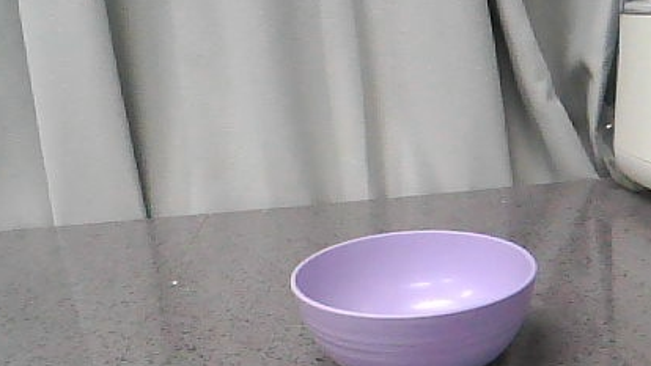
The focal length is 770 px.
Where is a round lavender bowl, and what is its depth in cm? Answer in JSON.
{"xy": [415, 302], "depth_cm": 48.3}
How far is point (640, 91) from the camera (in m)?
0.670
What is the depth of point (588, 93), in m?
0.802
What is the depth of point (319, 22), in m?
0.762
